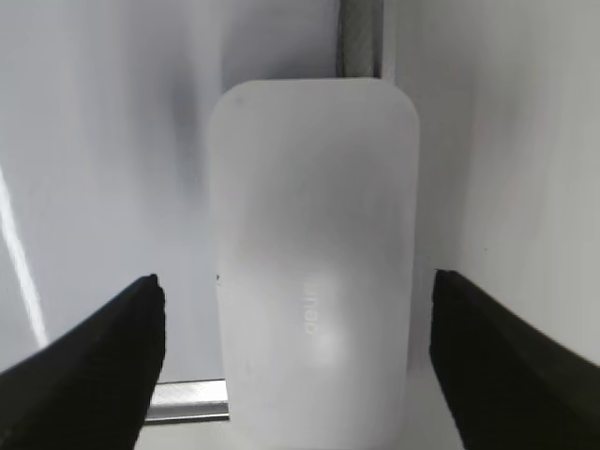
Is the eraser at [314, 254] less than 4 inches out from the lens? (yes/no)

No

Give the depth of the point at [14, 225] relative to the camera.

Its depth is about 7.0 inches.

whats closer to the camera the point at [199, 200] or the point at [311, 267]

Should be the point at [311, 267].

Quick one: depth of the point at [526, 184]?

That's 7.0 inches.

